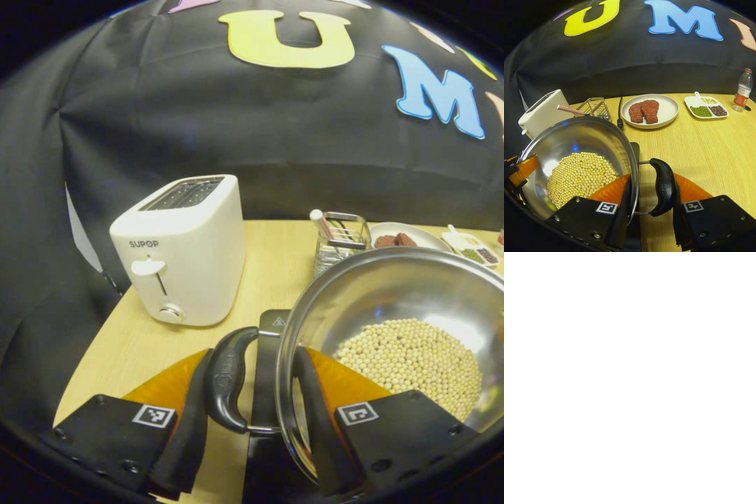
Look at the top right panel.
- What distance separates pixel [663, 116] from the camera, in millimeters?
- The depth is 366 mm.
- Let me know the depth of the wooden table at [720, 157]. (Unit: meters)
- 0.204 m, roughly.
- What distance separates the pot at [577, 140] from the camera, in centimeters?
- The camera is 23.2 cm from the pot at [577, 140].
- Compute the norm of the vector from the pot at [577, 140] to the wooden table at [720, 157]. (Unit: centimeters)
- About 34.8 cm.
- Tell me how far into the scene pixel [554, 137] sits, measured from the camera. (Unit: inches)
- Looks like 8.7 in.
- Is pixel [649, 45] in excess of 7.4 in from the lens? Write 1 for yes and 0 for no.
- 1
